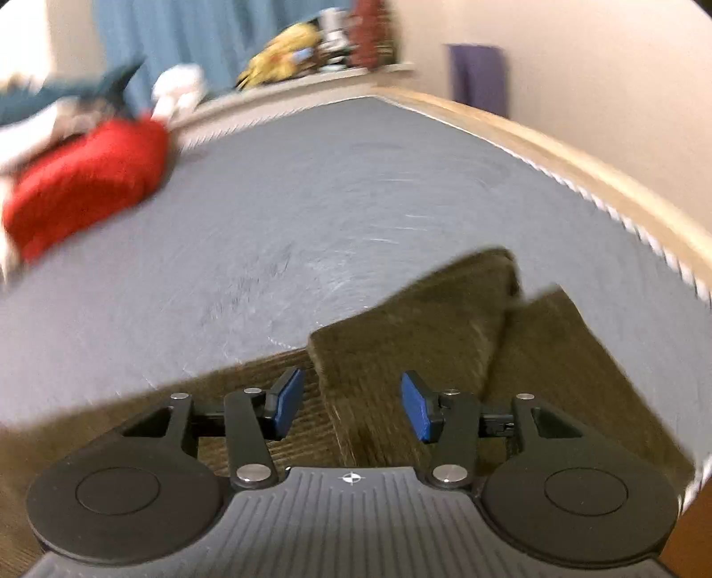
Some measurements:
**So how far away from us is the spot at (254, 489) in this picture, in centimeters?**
Roughly 5 centimeters.

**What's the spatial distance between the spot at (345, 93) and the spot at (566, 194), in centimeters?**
It comes to 107 centimeters.

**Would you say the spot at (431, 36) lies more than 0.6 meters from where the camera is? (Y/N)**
Y

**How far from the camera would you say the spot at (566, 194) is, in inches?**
It's 18 inches away.

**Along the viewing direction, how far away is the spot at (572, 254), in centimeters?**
34 centimeters from the camera.

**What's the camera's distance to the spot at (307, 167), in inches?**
Somewhere near 26 inches.

